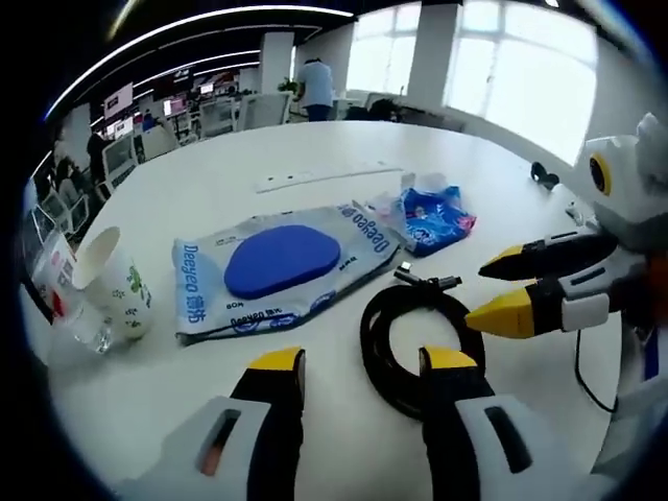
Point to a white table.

(x=209, y=198)

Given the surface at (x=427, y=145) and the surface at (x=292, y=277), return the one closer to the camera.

The surface at (x=292, y=277), I think.

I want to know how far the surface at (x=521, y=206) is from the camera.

About 40.8 cm from the camera.

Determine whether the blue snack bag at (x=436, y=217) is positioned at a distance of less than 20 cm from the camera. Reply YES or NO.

NO

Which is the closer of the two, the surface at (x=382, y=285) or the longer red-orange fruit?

The camera can't see the longer red-orange fruit from here.

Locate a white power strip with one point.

(x=313, y=177)

